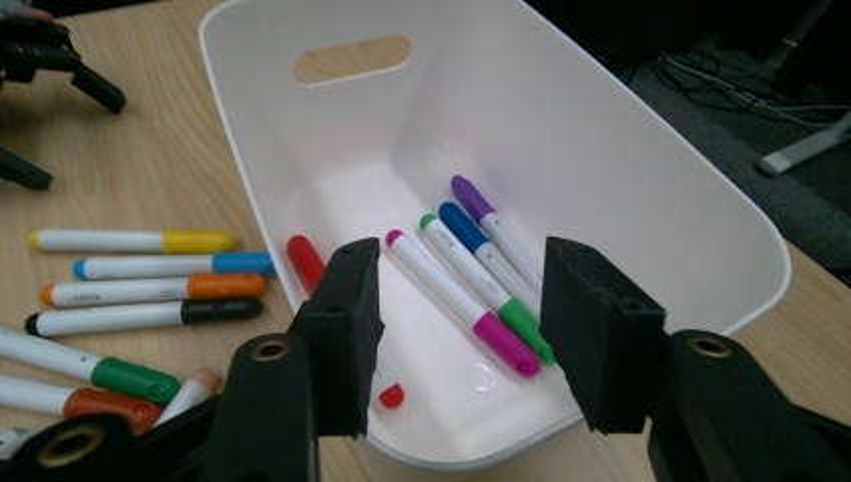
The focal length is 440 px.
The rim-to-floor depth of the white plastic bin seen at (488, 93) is 143mm.
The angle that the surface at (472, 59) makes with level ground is 82 deg.
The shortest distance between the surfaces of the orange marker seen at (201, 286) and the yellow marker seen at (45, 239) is 23mm.
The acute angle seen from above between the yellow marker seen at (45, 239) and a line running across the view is 1 deg.
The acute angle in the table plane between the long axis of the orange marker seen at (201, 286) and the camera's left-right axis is 6 deg.
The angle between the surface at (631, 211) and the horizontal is 90 deg.
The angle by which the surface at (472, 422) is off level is 1 deg.
